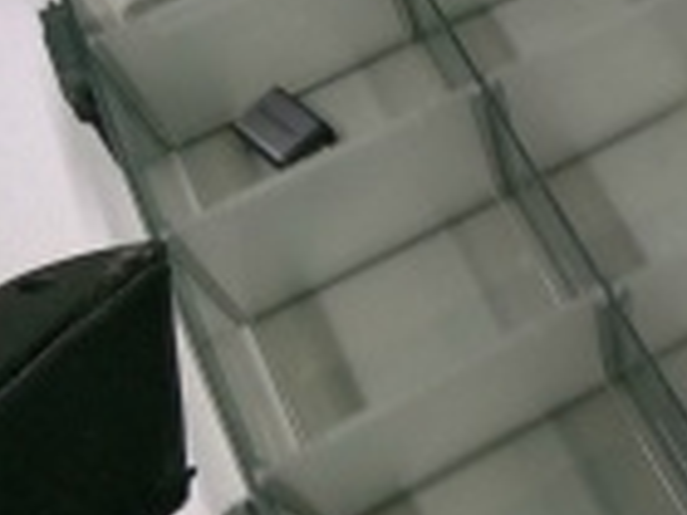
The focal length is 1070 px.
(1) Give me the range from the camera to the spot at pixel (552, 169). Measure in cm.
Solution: 22.8
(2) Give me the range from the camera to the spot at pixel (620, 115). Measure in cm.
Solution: 22.1
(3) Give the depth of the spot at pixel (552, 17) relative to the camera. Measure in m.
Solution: 0.248
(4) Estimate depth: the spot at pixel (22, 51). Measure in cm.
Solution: 28.4
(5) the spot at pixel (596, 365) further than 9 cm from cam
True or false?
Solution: true
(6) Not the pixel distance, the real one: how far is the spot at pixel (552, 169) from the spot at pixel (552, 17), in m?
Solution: 0.043
